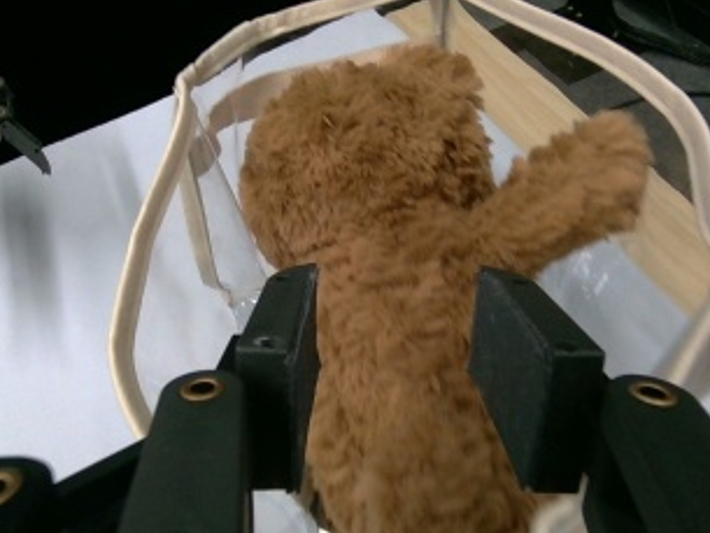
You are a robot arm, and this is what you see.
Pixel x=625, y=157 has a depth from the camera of 19.9 centimeters.
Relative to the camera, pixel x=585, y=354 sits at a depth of 7.1 centimeters.
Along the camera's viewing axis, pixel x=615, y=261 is 37.1 centimeters out.
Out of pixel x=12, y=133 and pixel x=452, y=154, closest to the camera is pixel x=452, y=154.
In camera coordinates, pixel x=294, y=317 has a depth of 8.1 centimeters.
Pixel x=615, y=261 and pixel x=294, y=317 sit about 35.3 centimeters from each other.
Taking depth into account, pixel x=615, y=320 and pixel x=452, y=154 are 19.9 centimeters apart.
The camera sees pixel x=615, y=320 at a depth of 34.7 centimeters.
